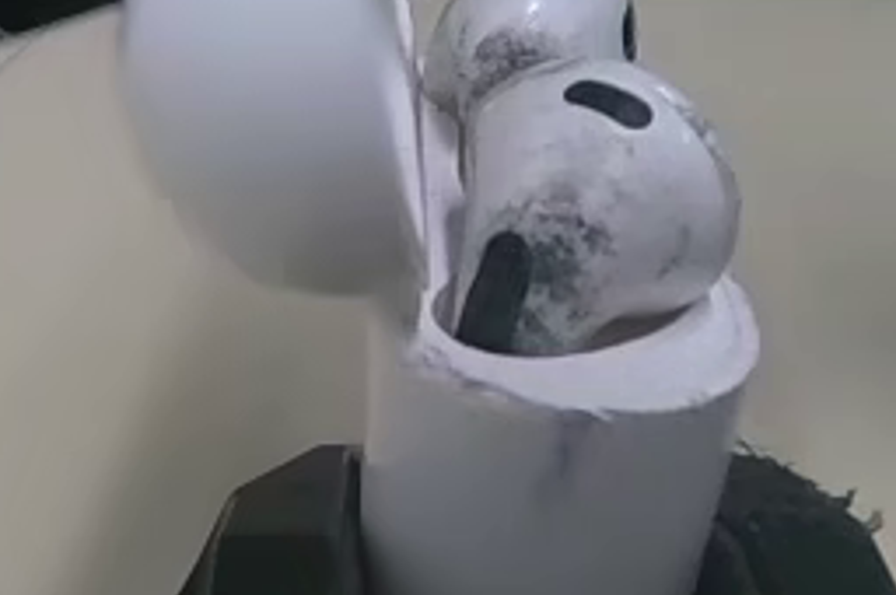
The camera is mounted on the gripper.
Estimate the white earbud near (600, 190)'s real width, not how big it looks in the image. The white earbud near (600, 190): about 14 mm.
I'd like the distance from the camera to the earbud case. It's about 68 mm away.
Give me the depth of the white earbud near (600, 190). 71 mm or so.
